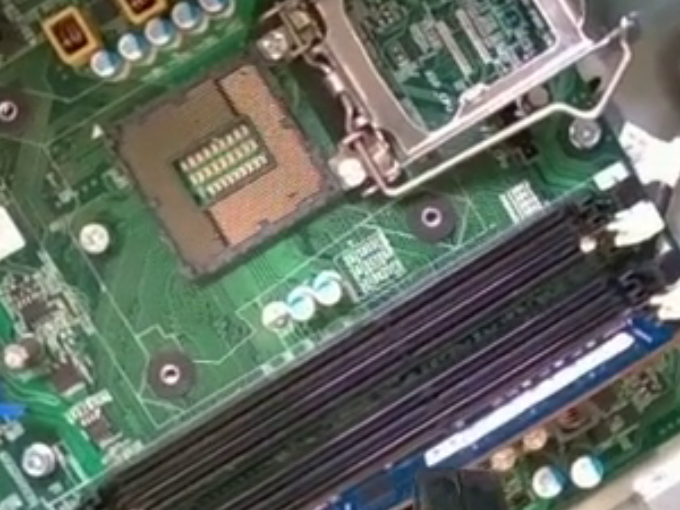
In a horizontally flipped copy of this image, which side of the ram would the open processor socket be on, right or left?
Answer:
right
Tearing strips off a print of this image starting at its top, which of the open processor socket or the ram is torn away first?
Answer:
the open processor socket
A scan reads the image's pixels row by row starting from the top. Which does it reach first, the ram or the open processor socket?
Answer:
the open processor socket
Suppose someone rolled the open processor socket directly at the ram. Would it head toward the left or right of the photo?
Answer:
right
